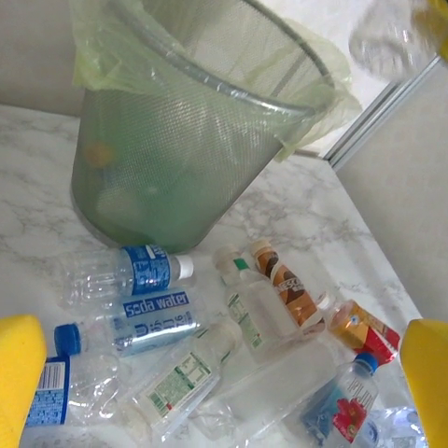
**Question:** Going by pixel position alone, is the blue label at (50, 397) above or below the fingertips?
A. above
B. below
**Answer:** B

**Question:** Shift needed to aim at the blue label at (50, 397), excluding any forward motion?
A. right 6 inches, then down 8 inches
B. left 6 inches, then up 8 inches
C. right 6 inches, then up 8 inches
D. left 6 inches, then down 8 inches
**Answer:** D

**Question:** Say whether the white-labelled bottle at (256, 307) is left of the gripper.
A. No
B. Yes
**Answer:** A

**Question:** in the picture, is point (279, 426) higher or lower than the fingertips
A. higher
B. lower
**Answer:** B

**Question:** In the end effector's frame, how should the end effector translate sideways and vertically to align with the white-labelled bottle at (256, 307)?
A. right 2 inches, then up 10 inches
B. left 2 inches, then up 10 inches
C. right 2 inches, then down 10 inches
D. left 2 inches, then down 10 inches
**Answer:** C

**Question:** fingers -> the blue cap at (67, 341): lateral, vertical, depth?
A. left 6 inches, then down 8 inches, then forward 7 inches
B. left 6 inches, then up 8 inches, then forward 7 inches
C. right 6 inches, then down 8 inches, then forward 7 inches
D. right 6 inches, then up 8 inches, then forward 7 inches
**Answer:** A

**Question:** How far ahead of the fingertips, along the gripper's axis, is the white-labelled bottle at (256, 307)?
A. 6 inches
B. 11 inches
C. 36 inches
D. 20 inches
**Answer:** B

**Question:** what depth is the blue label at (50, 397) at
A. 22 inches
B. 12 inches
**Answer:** B

